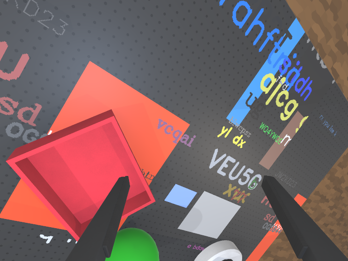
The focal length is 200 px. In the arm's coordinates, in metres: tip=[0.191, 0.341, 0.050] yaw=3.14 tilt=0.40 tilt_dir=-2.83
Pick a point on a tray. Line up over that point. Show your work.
Tray: at (81, 170)
Where the gripper would land: (151, 124)
Error right in the picture: about -0.073 m
Error up in the picture: about -0.037 m
Picture right, in the arm's axes = (cos(yaw), sin(yaw)) = (cos(3.14), sin(3.14)) = (-1.000, 0.002)
Picture up, in the arm's axes = (-sin(yaw), cos(yaw)) = (-0.002, -1.000)
Move = error right * picture right + error up * picture up = -0.073 * (-1.000, 0.002) + (-0.037) * (-0.002, -1.000) = (0.073, 0.037) m
Target = tip + move = (0.191, 0.341) + (0.073, 0.037) = (0.264, 0.378) m
Distance to move = sqrt(0.073^2 + 0.037^2) = 0.082 m
Already lined up (within 0.02 m)? 0.082 >= 0.02, so no
